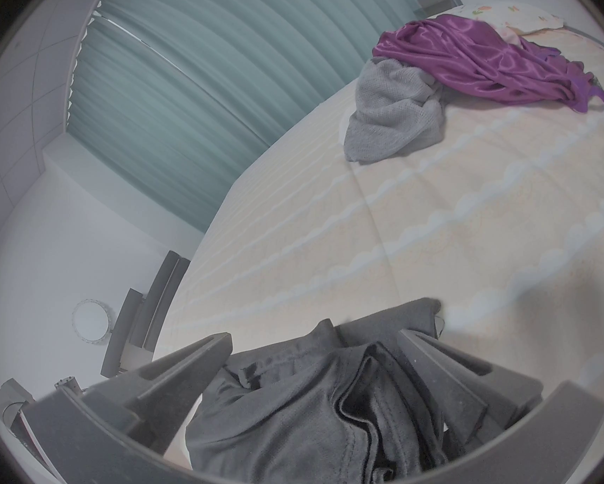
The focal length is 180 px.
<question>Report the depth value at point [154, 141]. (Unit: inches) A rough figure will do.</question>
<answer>56in.</answer>
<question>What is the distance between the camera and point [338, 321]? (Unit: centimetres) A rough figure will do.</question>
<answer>15cm.</answer>
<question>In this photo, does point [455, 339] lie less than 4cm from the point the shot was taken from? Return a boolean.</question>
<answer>False</answer>
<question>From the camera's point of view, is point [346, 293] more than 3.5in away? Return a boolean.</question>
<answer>True</answer>
